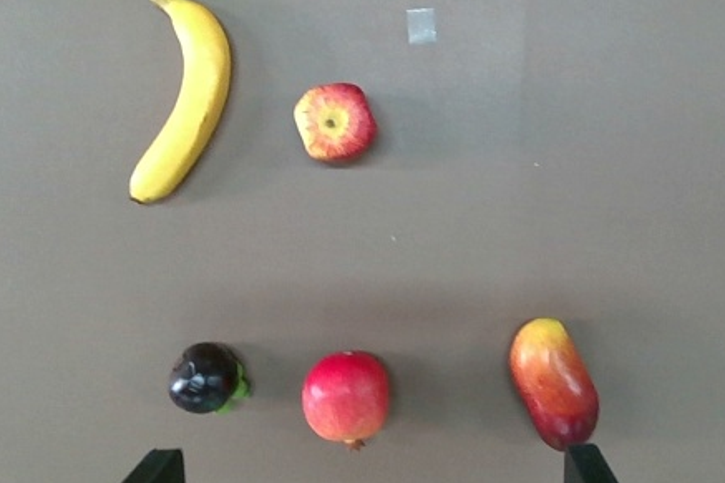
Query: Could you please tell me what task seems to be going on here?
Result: A robot gripper seems to be positioned over a surface to pick up or sort the items laid out on it.
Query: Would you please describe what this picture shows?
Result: The picture shows a banana, an apple, a small dark eggplant, a pomegranate and a red-and-yellow mango-like fruit spread out on a plain grey surface, with a small piece of pale tape near the top and dark gripper tips at the bottom edge.
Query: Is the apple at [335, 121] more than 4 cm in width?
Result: yes
